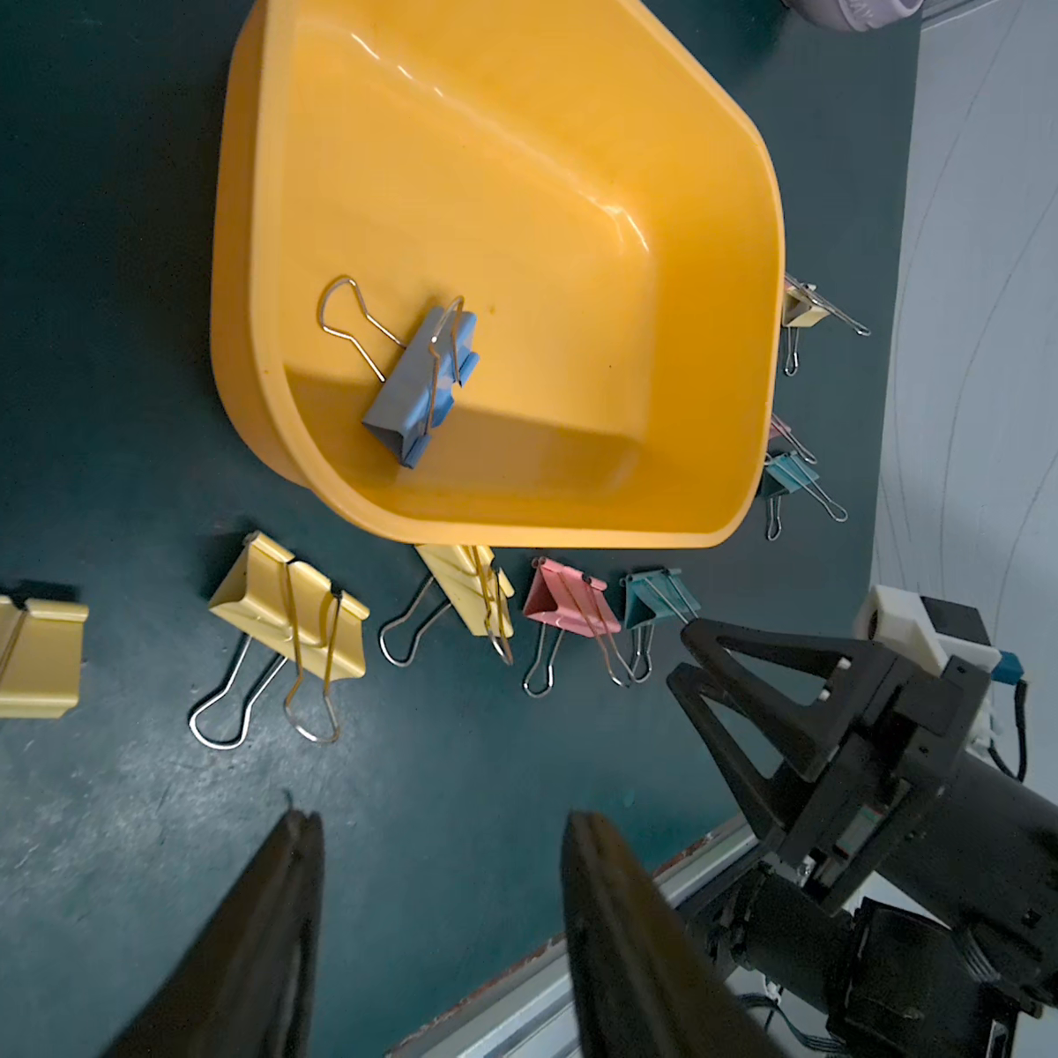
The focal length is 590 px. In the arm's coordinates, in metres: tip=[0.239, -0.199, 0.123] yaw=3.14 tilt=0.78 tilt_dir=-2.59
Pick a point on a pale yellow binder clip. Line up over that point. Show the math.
Pale yellow binder clip: at (275, 597)
Going straight down, the gripper lands at: (204, 658)
Gap right in the image ~ 0.017 m
Gap up in the image ~ 0.019 m
Image right, in the arm's axes = (cos(yaw), sin(yaw)) = (cos(3.14), sin(3.14)) = (-1.000, 0.002)
Image up, in the arm's axes = (-sin(yaw), cos(yaw)) = (-0.002, -1.000)
Move = gap right * image right + gap up * image up = 0.017 * (-1.000, 0.002) + 0.019 * (-0.002, -1.000) = (-0.017, -0.019) m
New position = tip + move = (0.239, -0.199) + (-0.017, -0.019) = (0.222, -0.218) m
Length of the move = sqrt((-0.017)**2 + (-0.019)**2) = 0.025 m
Lined up to begin with (within 0.02 m)? 0.025 >= 0.02, so no
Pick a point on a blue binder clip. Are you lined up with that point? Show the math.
Blue binder clip: at (416, 398)
Going straight down, the gripper lands at: (204, 658)
Gap right in the image ~ 0.067 m
Gap up in the image ~ 0.076 m
Image right, in the arm's axes = (cos(yaw), sin(yaw)) = (cos(3.14), sin(3.14)) = (-1.000, 0.002)
Image up, in the arm's axes = (-sin(yaw), cos(yaw)) = (-0.002, -1.000)
Move = gap right * image right + gap up * image up = 0.067 * (-1.000, 0.002) + 0.076 * (-0.002, -1.000) = (-0.067, -0.076) m
New position = tip + move = (0.239, -0.199) + (-0.067, -0.076) = (0.172, -0.275) m
Length of the move = sqrt((-0.067)**2 + (-0.076)**2) = 0.101 m
Lined up (within 0.02 m)? 0.101 >= 0.02, so no
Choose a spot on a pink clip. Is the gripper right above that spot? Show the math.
Pink clip: at (563, 600)
Going straight down, the gripper lands at: (204, 658)
Gap right in the image ~ 0.154 m
Gap up in the image ~ -0.004 m
Image right, in the arm's axes = (cos(yaw), sin(yaw)) = (cos(3.14), sin(3.14)) = (-1.000, 0.002)
Image up, in the arm's axes = (-sin(yaw), cos(yaw)) = (-0.002, -1.000)
Move = gap right * image right + gap up * image up = 0.154 * (-1.000, 0.002) + (-0.004) * (-0.002, -1.000) = (-0.154, 0.004) m
New position = tip + move = (0.239, -0.199) + (-0.154, 0.004) = (0.085, -0.195) m
Length of the move = sqrt((-0.154)**2 + 0.004**2) = 0.154 m
Lined up (within 0.02 m)? 0.154 >= 0.02, so no
